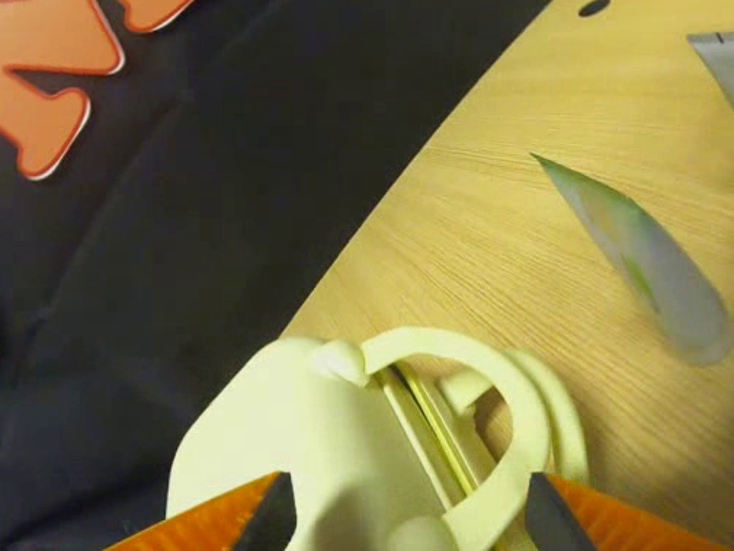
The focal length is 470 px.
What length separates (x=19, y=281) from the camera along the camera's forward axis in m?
0.518

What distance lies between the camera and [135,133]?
0.520m

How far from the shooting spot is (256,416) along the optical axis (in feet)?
0.897

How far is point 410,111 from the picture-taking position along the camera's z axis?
604 mm

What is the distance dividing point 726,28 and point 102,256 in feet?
2.493

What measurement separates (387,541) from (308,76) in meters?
0.566

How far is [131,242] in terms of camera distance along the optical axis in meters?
0.574

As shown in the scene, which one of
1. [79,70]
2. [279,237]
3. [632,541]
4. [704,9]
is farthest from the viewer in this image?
[279,237]

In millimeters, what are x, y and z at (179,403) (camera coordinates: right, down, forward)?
(-312, 235, 695)

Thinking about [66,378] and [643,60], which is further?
[66,378]

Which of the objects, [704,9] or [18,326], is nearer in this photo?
[704,9]

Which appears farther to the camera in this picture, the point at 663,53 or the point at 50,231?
the point at 50,231

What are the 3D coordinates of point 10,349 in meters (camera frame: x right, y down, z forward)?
(-0.539, 0.120, 0.540)

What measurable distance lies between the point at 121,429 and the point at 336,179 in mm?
576

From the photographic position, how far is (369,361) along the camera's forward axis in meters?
0.268

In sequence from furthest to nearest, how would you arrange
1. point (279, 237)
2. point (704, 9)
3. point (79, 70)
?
point (279, 237), point (79, 70), point (704, 9)

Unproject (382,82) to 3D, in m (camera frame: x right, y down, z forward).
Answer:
(0.017, -0.292, 0.570)

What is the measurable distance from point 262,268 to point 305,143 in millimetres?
208

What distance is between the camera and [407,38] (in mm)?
550

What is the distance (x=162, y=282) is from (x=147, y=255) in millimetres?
51

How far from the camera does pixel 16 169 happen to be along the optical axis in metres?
0.463

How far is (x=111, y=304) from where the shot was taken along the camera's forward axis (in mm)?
596

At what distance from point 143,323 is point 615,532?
26.16 inches
